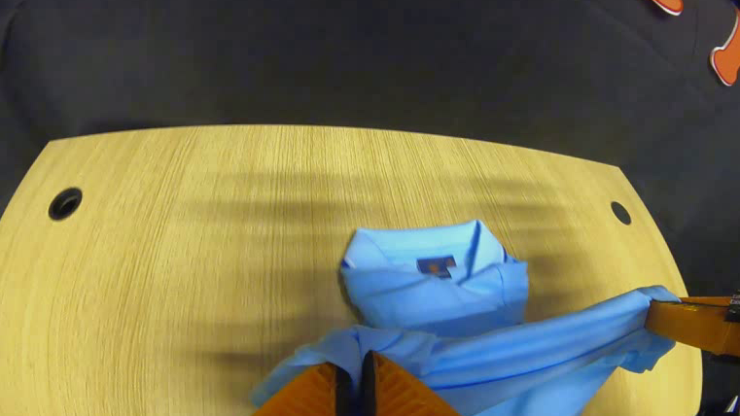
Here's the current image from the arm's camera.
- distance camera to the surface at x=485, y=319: 26 centimetres
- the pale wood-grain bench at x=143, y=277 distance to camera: 25 centimetres
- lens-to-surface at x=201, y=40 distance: 25 centimetres
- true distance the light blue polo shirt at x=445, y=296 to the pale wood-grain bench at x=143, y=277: 30 centimetres
